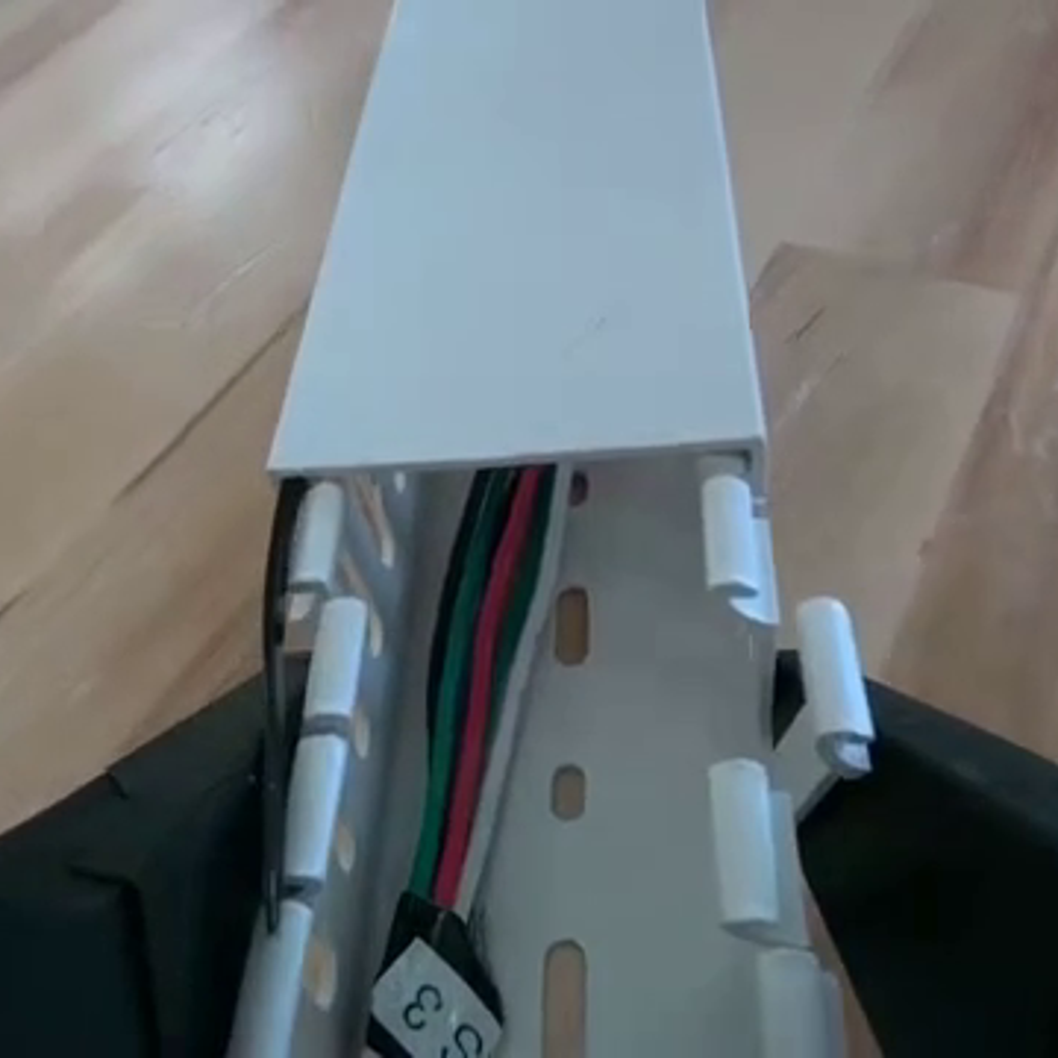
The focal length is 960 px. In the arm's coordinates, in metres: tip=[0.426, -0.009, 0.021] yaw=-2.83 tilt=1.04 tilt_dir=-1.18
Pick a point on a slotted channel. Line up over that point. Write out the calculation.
Slotted channel: at (630, 853)
Where the gripper would land: (572, 772)
Error right in the image ≈ 0.007 m
Error up in the image ≈ -0.012 m
Image right, in the arm's axes = (cos(yaw), sin(yaw)) = (cos(-2.83), sin(-2.83)) = (-0.952, -0.307)
Image up, in the arm's axes = (-sin(yaw), cos(yaw)) = (0.307, -0.952)
Move = error right * image right + error up * image up = 0.007 * (-0.952, -0.307) + (-0.012) * (0.307, -0.952) = (-0.010, 0.009) m
Goal = tip + move = (0.426, -0.009) + (-0.010, 0.009) = (0.416, 0.000) m
Distance to move = sqrt((-0.010)^2 + 0.009^2) = 0.013 m
Lined up to begin with (within 0.02 m)? 0.013 < 0.02, so yes
